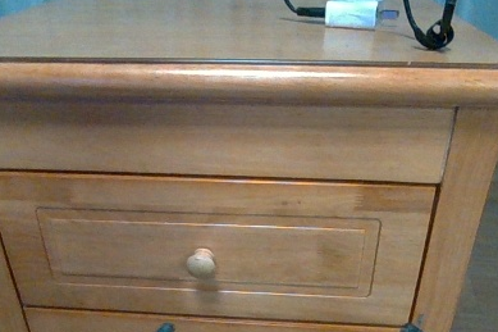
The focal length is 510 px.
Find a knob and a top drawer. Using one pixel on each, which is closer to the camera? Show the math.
Knob: pixel (202, 260), depth ≈ 42.3 cm
Top drawer: pixel (353, 144), depth ≈ 37.3 cm
Comparison: 37.3 < 42.3
Answer: top drawer
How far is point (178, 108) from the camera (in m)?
0.37
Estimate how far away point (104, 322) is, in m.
0.50
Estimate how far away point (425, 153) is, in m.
0.37
